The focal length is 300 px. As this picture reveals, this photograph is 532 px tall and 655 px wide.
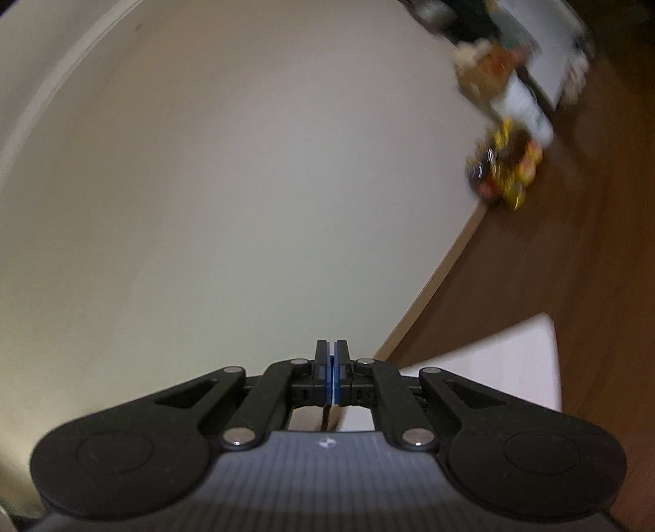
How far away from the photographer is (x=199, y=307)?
145.9 cm

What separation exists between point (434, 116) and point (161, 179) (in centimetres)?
161.6

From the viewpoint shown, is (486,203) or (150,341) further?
(486,203)

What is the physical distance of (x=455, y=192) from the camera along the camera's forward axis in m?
1.697

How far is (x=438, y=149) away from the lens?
1.639 metres

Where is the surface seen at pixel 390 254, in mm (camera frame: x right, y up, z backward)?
(346, 134, -1652)

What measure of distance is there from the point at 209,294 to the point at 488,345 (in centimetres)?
138.0

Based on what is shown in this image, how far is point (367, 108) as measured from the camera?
152.0 centimetres

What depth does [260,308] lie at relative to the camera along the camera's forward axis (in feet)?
5.025

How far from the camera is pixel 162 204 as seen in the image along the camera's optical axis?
135.0 centimetres

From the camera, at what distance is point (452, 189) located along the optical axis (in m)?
1.690

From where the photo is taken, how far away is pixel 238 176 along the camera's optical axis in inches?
56.08

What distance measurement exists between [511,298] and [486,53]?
1481 millimetres

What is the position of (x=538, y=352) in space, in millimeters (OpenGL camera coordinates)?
(234, -82, -272)

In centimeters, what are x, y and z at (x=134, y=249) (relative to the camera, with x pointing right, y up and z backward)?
(-99.9, 14.9, -134.3)

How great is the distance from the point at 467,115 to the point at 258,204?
147.0 centimetres

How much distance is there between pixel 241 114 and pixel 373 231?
949 mm

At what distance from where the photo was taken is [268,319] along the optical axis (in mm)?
1547

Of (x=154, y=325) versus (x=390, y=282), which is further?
(x=390, y=282)

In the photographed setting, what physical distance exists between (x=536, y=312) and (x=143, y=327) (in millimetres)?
1875
